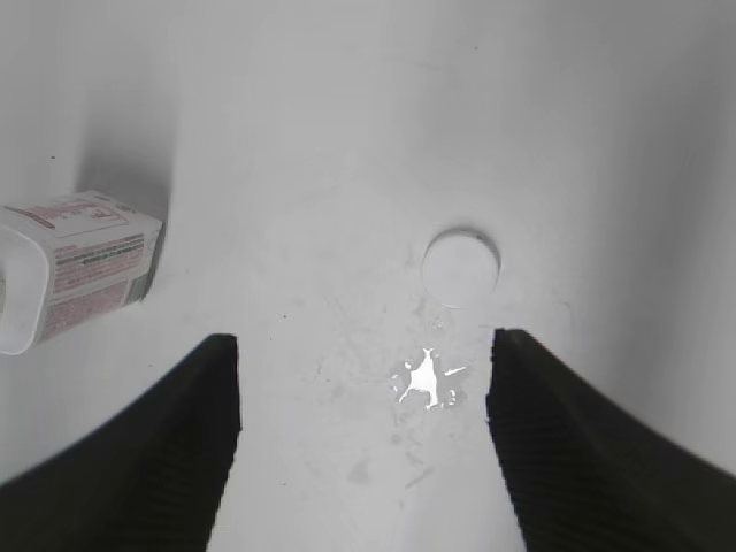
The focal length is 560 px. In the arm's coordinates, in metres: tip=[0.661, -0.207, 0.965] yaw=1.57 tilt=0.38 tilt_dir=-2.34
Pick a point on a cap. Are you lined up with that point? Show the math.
Cap: pixel (461, 270)
Where the gripper would land: (454, 248)
Error right in the image ≈ 0.004 m
Error up in the image ≈ -0.011 m
Image right, in the arm's axes = (cos(yaw), sin(yaw)) = (cos(1.57), sin(1.57)) = (0.001, 1.000)
Image up, in the arm's axes = (-sin(yaw), cos(yaw)) = (-1.000, 0.001)
Move = error right × image right + error up × image up = 0.004 × (0.001, 1.000) + (-0.011) × (-1.000, 0.001) = (0.011, 0.004) m
Goal = tip + move = (0.661, -0.207) + (0.011, 0.004) = (0.672, -0.203) m
Distance to move = √(0.011² + 0.004²) = 0.012 m
Lined up (within 0.02 m)? 0.012 < 0.02, so yes
